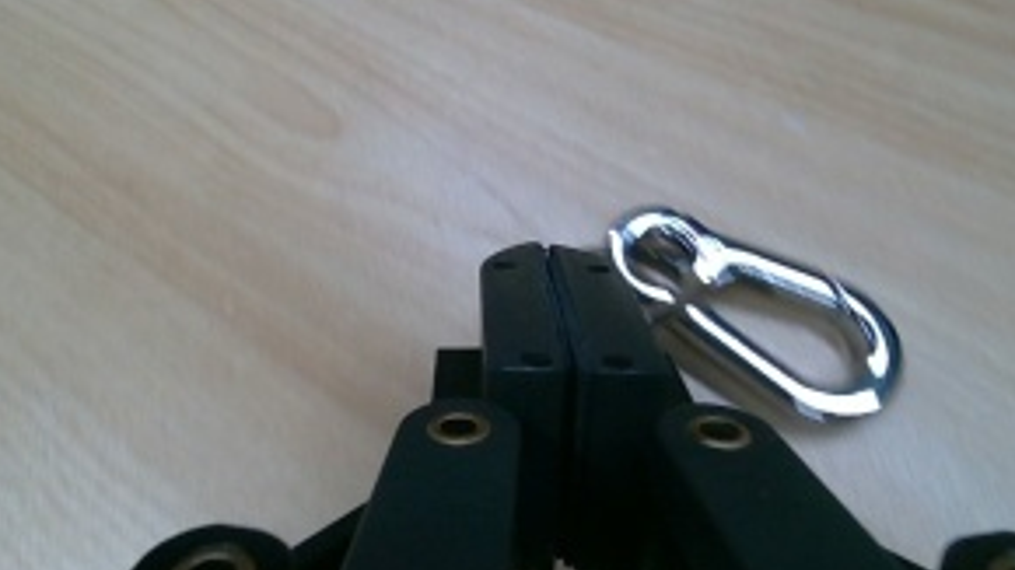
What is the distance between the camera and the carabiner?
Somewhere near 5.2 inches.

Give me the longest visible dimension of the carabiner.
My estimate is 2.0 inches.

